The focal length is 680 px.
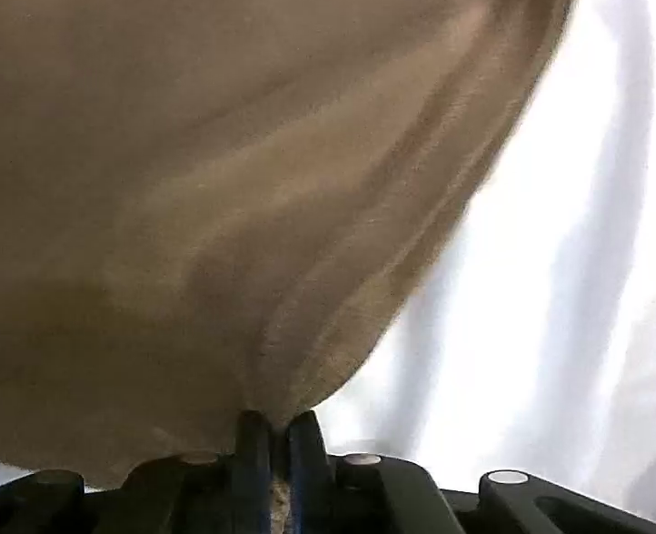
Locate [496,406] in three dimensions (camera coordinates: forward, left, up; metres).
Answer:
(0.167, -0.043, -0.035)

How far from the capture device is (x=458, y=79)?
0.584 ft

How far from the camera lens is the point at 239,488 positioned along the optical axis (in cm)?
9.4

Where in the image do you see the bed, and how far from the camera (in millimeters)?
(607, 216), 171 millimeters

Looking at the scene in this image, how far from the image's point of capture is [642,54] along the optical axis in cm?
17.6

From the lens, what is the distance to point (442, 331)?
0.171 metres

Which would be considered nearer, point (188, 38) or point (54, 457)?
point (54, 457)

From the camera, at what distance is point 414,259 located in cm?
17.1

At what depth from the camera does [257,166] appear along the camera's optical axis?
17.3 centimetres

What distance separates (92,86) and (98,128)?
14 mm

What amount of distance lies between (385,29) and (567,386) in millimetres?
108

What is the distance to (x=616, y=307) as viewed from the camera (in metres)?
0.168

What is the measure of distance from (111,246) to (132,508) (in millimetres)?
103

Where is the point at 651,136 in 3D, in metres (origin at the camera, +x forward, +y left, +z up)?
(0.172, -0.091, 0.036)

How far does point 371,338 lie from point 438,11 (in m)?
0.094

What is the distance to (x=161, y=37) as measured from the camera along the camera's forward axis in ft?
0.606
